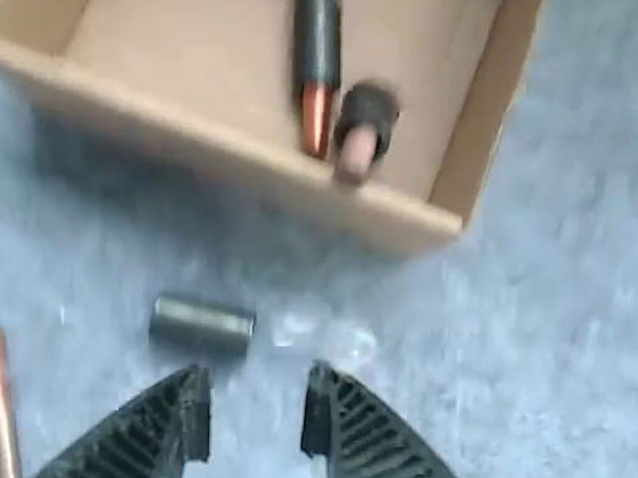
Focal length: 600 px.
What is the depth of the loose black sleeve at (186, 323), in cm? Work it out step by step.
Real span ≈ 3.5 cm
Opposite edges: (150, 314), (251, 340)
Apparent span = √((251 - 150)² + (340 - 314)²) = 104 px
Depth = focal length · real span / apparent span = 600 · 3.5 / 104 = 20.2 cm
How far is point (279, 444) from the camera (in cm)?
20.9
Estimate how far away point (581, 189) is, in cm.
22.7
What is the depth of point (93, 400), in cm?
20.9
